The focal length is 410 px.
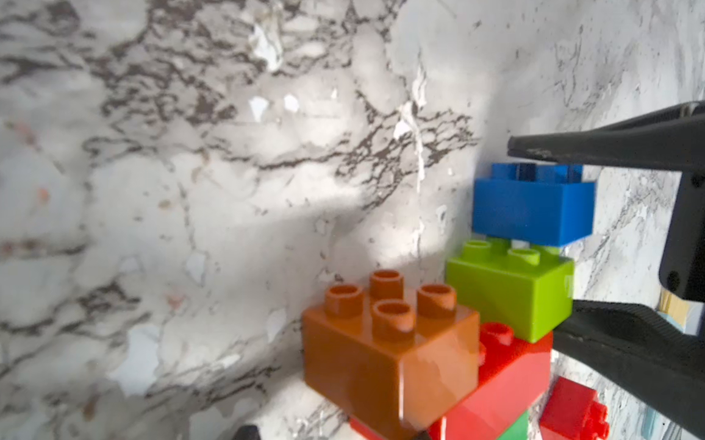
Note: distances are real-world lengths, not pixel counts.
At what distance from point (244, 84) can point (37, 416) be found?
2.76 inches

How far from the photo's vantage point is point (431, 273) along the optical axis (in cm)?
14.5

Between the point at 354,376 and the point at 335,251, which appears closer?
the point at 354,376

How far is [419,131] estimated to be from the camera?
13.1 centimetres

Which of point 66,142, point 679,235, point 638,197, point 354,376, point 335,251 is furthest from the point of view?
point 638,197

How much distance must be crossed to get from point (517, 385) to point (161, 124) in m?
0.112

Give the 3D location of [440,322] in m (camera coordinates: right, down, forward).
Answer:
(0.019, 0.021, 0.095)

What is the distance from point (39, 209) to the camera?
0.065 meters

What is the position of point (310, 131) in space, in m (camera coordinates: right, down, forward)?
(-0.011, -0.021, 0.102)

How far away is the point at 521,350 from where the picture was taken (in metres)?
0.125

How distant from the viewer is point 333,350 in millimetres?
94

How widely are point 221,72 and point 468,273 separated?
0.313 ft

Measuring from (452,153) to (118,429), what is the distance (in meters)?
0.121

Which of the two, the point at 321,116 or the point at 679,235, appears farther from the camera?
the point at 679,235

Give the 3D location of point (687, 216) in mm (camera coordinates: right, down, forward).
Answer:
(118, -2, 154)

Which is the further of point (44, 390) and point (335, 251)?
point (335, 251)

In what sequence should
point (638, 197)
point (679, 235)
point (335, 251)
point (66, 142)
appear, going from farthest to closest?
1. point (638, 197)
2. point (679, 235)
3. point (335, 251)
4. point (66, 142)

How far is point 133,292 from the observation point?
0.253 feet

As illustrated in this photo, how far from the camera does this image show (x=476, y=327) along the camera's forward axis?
10.1cm

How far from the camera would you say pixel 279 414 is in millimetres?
106

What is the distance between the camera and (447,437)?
9.5 cm

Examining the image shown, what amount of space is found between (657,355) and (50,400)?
0.544 ft

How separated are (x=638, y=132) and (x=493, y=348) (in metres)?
0.070
